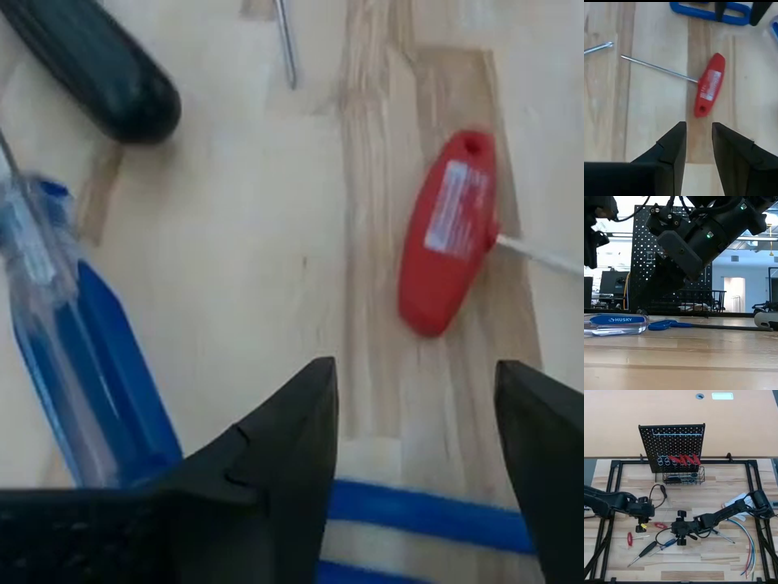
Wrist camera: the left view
From the wrist cam's point of view, where is the blue screwdriver at column 41, row 292 relative to the gripper's aim, horizontally and vertically?
1. 9.1 cm left, 1.1 cm up
2. 9.1 cm right, 1.1 cm up
=> 1
Depth estimate for the blue screwdriver at column 41, row 292, please.
1. 17.8 cm
2. 12.7 cm
=> 2
